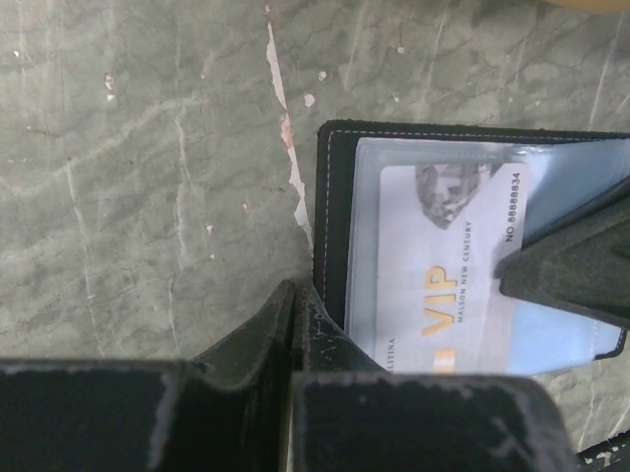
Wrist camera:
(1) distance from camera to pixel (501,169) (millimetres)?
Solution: approx. 152 millimetres
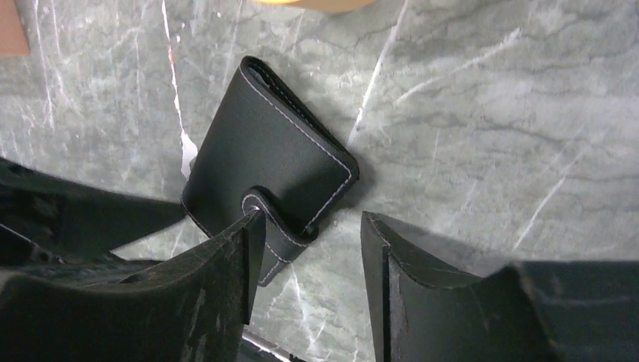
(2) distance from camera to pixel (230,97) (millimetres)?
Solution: approx. 152 millimetres
